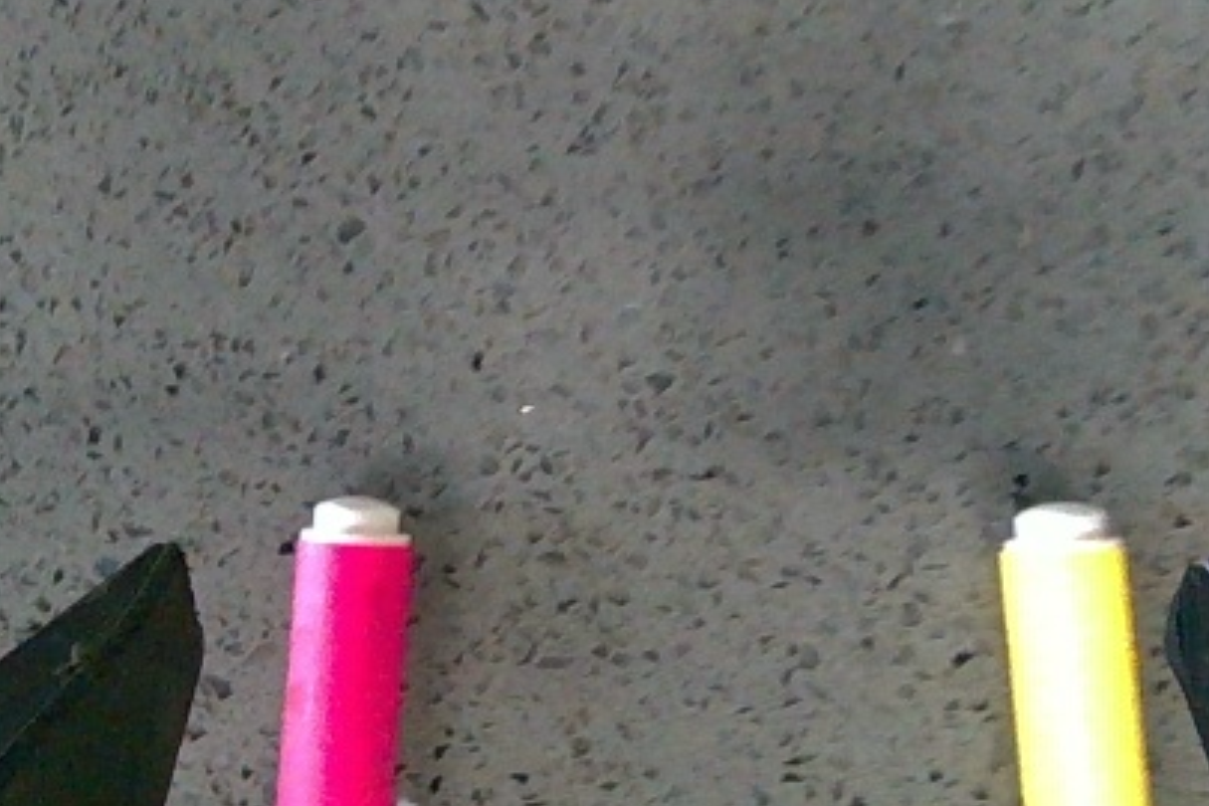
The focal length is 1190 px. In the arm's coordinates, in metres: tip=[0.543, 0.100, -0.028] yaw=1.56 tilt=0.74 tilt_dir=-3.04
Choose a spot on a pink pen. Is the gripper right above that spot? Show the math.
Pink pen: pixel (356, 550)
Where the gripper would land: (665, 579)
Offset right in the picture ≈ -0.041 m
Offset up in the picture ≈ 0.003 m
Picture right, in the arm's axes = (cos(yaw), sin(yaw)) = (cos(1.56), sin(1.56)) = (0.011, 1.000)
Picture up, in the arm's axes = (-sin(yaw), cos(yaw)) = (-1.000, 0.011)
Move = offset right · picture right + offset up · picture up = -0.041 · (0.011, 1.000) + 0.003 · (-1.000, 0.011) = (-0.003, -0.041) m
Goal = tip + move = (0.543, 0.100) + (-0.003, -0.041) = (0.540, 0.059) m
Distance to move = √((-0.003)² + (-0.041)²) = 0.041 m
Lined up (within 0.02 m)? 0.041 ≥ 0.02, so no
